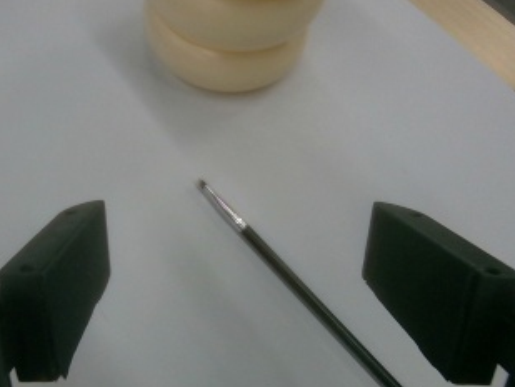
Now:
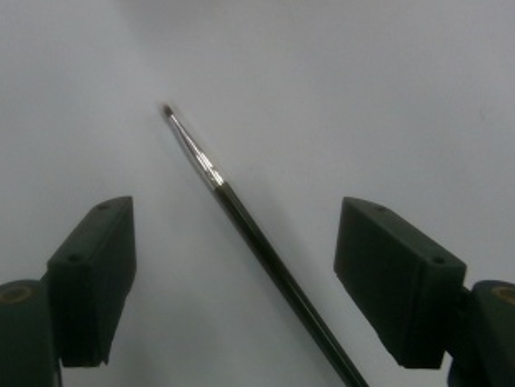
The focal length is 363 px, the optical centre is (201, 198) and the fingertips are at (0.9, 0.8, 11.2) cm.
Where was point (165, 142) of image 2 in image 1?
[199, 207]
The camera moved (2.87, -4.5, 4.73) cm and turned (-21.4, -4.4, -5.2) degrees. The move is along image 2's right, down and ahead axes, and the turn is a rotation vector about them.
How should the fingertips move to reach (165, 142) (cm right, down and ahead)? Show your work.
Same point in image 1: (199, 207)
Lens distortion: small
Without the rotation = (199, 207) rotated by (21.4, 4.4, 5.2) degrees = (234, 67)
Shift in y = 67 − 142 = -75 px
Pixels from centre = 67 − 198 = -131 px
Depth = (focal length × move down − pixels from centre × move ahead) / shift = (363 × (-4.5) − (-131) × 4.73) / (-75) = (-1633.5 − (-619.63)) / (-75) = -1013.87 / (-75) = 13.5 cm
Right of the camera = (x − centre x) × depth / focal length = (165 − 201) × 13.5 / 363 = -1.3 cm
Down from the camera = (y − centre y) × depth / focal length = (142 − 198) × 13.5 / 363 = -2.1 cm
Offset = (right, down, depth) − fingertips = (-1.3, -2.1, 13.5) − (0.9, 0.8, 11.2) = (-2.2, -2.9, 2.3) cm
Is that point where the fingertips would close? no
